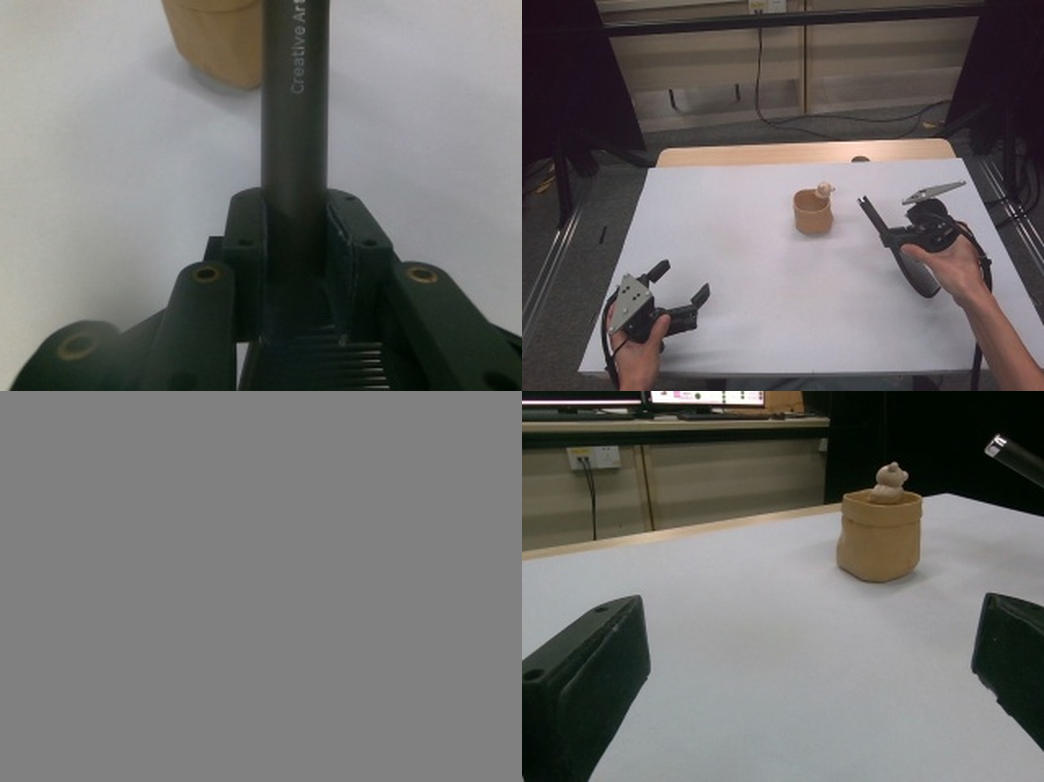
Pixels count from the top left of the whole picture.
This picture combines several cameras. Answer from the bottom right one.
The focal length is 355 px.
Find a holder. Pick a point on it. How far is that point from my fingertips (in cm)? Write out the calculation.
Where the fingertips would meet: at (805, 610), depth ≈ 11.4 cm
Holder: at (880, 536), depth ≈ 32.4 cm
Forward = object depth − fingertip depth = 32.4 − 11.4 = 21.0 cm
Right of the fingertips ≈ 8.6 cm
Down from the fingertips ≈ -5.4 cm
Distance = √(forward² + right² + down²) = √(21.0² + 8.6² + (-5.4)²) = 23.3 cm
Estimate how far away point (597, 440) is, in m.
1.238
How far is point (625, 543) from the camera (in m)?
0.493
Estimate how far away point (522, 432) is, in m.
1.131
